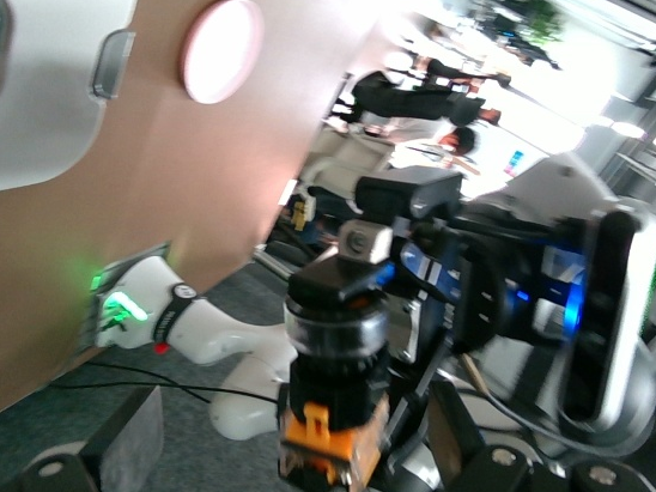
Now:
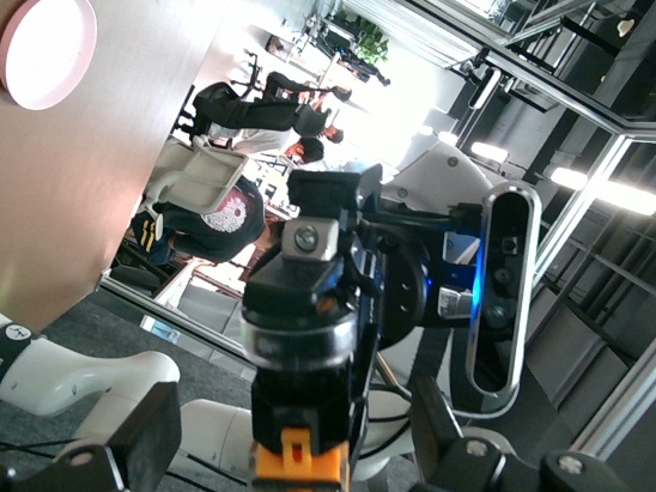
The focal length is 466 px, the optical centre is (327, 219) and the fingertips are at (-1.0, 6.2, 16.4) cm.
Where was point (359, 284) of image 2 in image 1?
[424, 288]
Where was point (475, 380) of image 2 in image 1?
[564, 405]
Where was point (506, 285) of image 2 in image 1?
[610, 313]
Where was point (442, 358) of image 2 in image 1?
[545, 377]
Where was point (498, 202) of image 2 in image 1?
[606, 222]
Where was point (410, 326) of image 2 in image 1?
[489, 336]
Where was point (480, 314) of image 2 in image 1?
[576, 338]
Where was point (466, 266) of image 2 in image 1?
[571, 286]
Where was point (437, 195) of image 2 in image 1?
[546, 206]
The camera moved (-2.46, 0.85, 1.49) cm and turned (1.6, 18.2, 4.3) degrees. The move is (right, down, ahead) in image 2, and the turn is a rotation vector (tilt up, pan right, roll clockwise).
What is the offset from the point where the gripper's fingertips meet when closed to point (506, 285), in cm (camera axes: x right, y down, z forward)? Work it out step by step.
Same point in image 1: (610, 313)
Lens distortion: small
Corrected for the turn = (610, 313) rotated by (-1.6, -18.2, -4.3) degrees = (442, 300)
Parallax in x = 442 - 506 = -64 px
Pixels from centre = 442 - 327 = 115 px
Depth = (focal length · move right - pixels from centre · move ahead) / parallax = (466 · (-2.46) - 115 · 1.49) / (-64) = (-1146.36 - 171.35) / (-64) = -1317.71 / (-64) = 20.6 cm
Right of the camera = (x - centre x) · depth / focal length = (506 - 327) · 20.6 / 466 = 7.9 cm
Down from the camera = (y - centre y) · depth / focal length = (285 - 219) · 20.6 / 466 = 2.9 cm
From the fingertips = (right, down, depth) - fingertips = (7.9, 2.9, 20.6) - (-1.0, 6.2, 16.4) = (8.9, -3.3, 4.2) cm
Is that point where the fingertips would close? no
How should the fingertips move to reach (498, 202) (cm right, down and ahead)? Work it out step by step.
Same point in image 1: (606, 222)
Lens distortion: small
Corrected for the turn = (606, 222) rotated by (-1.6, -18.2, -4.3) degrees = (432, 221)
Parallax in x = 432 - 498 = -66 px
Pixels from centre = 432 - 327 = 105 px
Depth = (focal length · move right - pixels from centre · move ahead) / parallax = (466 · (-2.46) - 105 · 1.49) / (-66) = (-1146.36 - 156.45) / (-66) = -1302.81 / (-66) = 19.7 cm
Right of the camera = (x - centre x) · depth / focal length = (498 - 327) · 19.7 / 466 = 7.2 cm
Down from the camera = (y - centre y) · depth / focal length = (202 - 219) · 19.7 / 466 = -0.7 cm
From the fingertips = (right, down, depth) - fingertips = (7.2, -0.7, 19.7) - (-1.0, 6.2, 16.4) = (8.2, -6.9, 3.3) cm
Is that point where the fingertips would close? no
